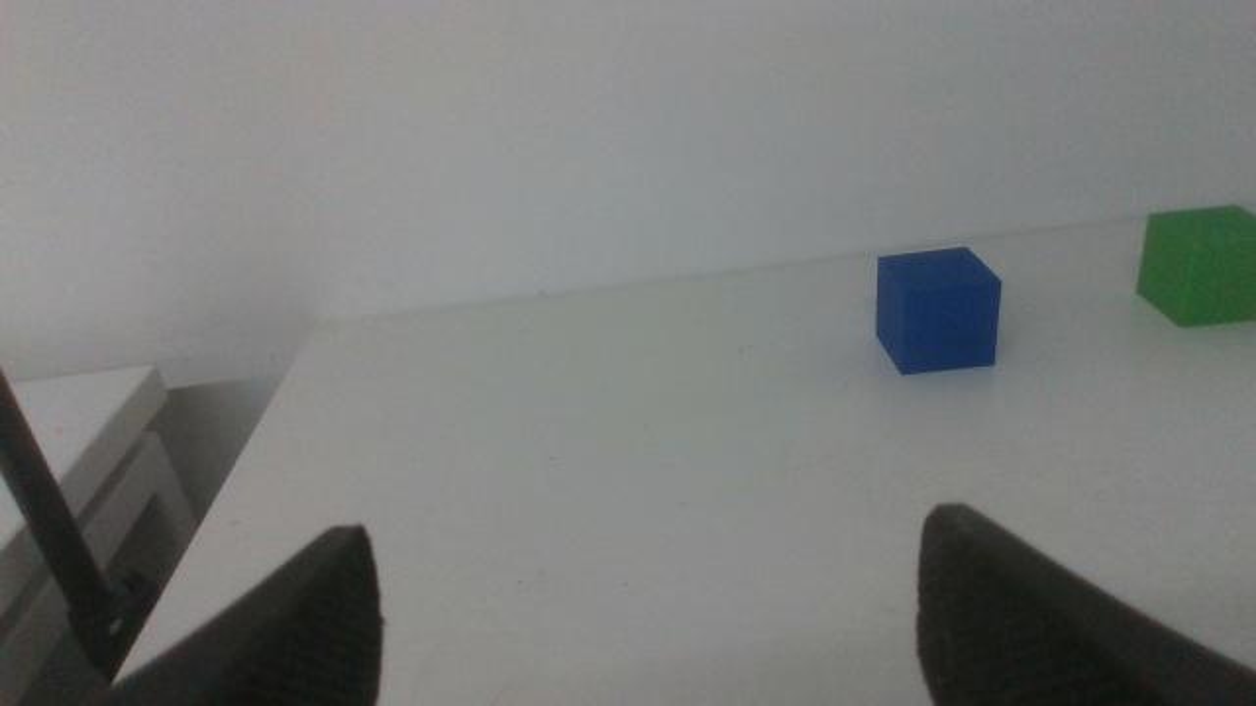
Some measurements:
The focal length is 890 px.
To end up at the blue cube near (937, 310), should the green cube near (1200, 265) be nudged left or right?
left
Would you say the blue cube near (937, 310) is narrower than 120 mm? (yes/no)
Yes
